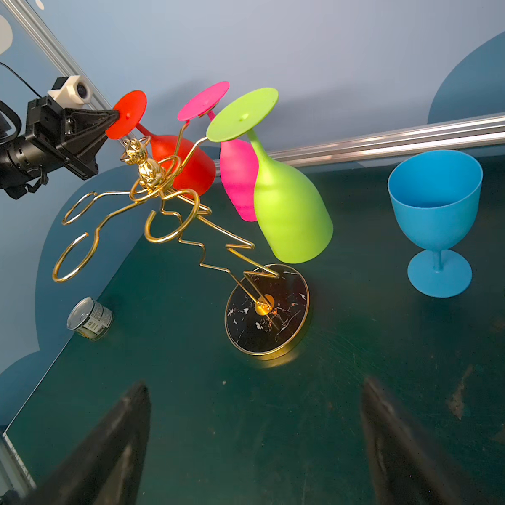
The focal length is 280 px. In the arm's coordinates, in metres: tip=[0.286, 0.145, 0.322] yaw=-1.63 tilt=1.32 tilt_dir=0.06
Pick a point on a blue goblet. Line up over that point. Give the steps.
Blue goblet: at (436, 183)
Spot straight below the gripper: (383, 501)
Gap right in the image ≈ 0.164 m
Gap up in the image ≈ 0.244 m
Image right, in the arm's axes = (cos(yaw), sin(yaw)) = (cos(-1.63), sin(-1.63)) = (-0.059, -0.998)
Image up, in the arm's axes = (-sin(yaw), cos(yaw)) = (0.998, -0.059)
Move = gap right × image right + gap up × image up = 0.164 × (-0.059, -0.998) + 0.244 × (0.998, -0.059) = (0.234, -0.178) m
New position = tip + move = (0.286, 0.145) + (0.234, -0.178) = (0.520, -0.033) m
Distance to move = √(0.234² + (-0.178)²) = 0.294 m
Already lined up (within 0.02 m)? 0.294 ≥ 0.02, so no
